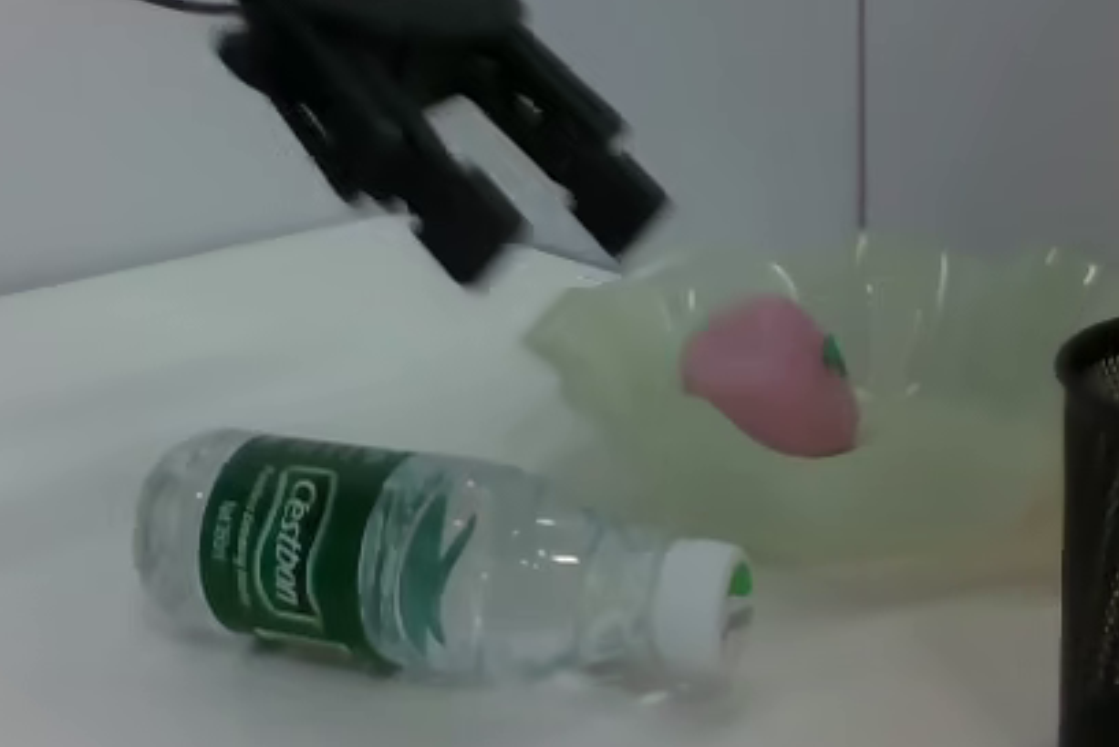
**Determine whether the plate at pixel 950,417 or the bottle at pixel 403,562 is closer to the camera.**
The nearer one is the bottle.

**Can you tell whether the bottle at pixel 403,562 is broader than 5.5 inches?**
No.

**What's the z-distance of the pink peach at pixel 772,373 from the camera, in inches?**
Somewhere near 22.4 inches.

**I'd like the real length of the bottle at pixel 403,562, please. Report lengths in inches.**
Around 7.1 inches, longest side.

